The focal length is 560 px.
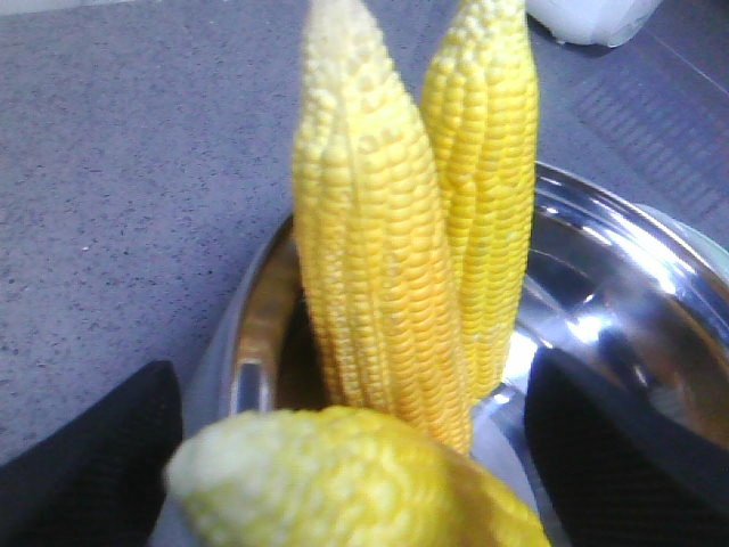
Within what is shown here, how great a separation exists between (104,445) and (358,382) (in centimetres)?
10.3

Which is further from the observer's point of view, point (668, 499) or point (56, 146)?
point (56, 146)

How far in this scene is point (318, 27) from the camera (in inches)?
5.55

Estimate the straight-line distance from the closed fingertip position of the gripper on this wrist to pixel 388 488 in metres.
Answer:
0.02

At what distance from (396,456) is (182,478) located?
0.04m

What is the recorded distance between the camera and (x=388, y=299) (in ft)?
0.54

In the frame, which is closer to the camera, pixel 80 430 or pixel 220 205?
pixel 80 430

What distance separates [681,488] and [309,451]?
52 millimetres

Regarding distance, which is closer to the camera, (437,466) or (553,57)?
(437,466)

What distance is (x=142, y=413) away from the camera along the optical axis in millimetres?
95

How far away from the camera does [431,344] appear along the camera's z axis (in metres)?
0.18

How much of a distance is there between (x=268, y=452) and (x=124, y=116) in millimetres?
347

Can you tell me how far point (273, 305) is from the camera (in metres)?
0.17

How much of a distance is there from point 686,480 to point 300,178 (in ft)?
0.37

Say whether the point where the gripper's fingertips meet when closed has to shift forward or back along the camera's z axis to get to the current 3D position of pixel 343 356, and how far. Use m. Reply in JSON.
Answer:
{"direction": "forward", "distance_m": 0.054}

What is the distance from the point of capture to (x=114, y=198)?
338mm

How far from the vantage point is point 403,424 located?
0.12 metres

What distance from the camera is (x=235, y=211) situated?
364 mm

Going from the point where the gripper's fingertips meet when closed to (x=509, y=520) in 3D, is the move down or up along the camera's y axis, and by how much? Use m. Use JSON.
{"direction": "down", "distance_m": 0.024}

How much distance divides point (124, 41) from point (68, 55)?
0.04 m

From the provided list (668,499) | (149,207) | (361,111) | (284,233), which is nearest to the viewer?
(668,499)

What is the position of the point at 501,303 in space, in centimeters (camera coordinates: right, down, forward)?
(6.0, 2.1, 22.3)

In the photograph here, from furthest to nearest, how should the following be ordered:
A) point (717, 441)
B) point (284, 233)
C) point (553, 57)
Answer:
point (553, 57) > point (717, 441) > point (284, 233)

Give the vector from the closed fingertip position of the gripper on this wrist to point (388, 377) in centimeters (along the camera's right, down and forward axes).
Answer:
(1.2, 1.0, 5.7)

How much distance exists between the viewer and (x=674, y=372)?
259mm

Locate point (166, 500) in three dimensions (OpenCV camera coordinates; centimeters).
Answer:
(-2.9, 3.9, 8.9)

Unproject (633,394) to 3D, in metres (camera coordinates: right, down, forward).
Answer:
(0.137, 0.069, 0.274)
